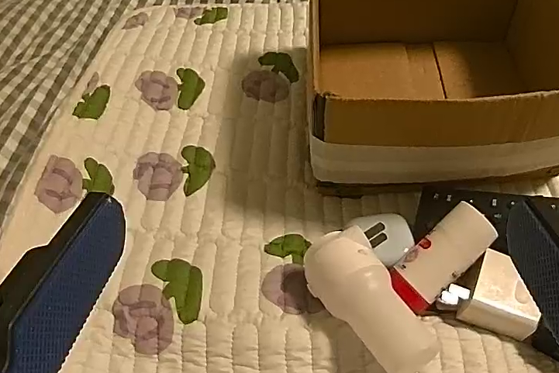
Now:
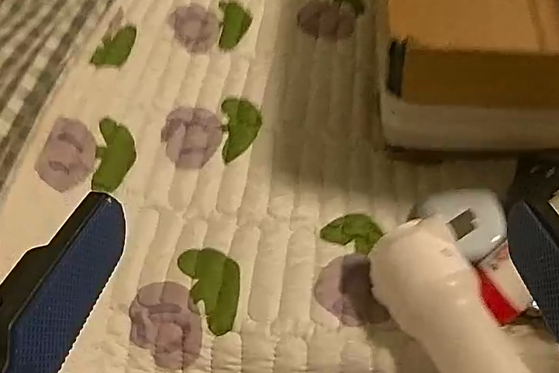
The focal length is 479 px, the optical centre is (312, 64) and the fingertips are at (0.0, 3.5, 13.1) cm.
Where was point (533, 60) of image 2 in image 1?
[428, 105]
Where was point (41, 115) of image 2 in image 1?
[36, 154]
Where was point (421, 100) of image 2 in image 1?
[340, 141]
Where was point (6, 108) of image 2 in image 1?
[4, 147]
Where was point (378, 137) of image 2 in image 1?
[309, 178]
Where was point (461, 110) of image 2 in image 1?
[375, 150]
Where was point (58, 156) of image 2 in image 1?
[52, 185]
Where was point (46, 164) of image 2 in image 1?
[43, 191]
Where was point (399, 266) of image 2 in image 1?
[327, 266]
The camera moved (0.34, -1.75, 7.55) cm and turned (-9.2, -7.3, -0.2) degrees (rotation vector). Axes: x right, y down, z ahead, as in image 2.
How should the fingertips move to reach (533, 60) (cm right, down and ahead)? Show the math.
In image 1: (428, 105)
Lens distortion: too large to triangulate
Estimated depth: about 20.1 cm
Right of the camera: about 10.0 cm
Down from the camera: about -0.2 cm
Offset = (right, down, depth) - fingertips = (10.0, -0.2, 20.1) - (0.0, 3.5, 13.1) = (10.0, -3.7, 7.0) cm
If I closed now, would that point be between the fingertips? no
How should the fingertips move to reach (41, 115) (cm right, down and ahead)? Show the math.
In image 1: (36, 154)
Lens distortion: too large to triangulate
Estimated depth: about 25.2 cm
Right of the camera: about -16.2 cm
Down from the camera: about 3.1 cm
Offset = (right, down, depth) - fingertips = (-16.2, 3.1, 25.2) - (0.0, 3.5, 13.1) = (-16.2, -0.4, 12.1) cm
If I closed now, would that point be between the fingertips? no
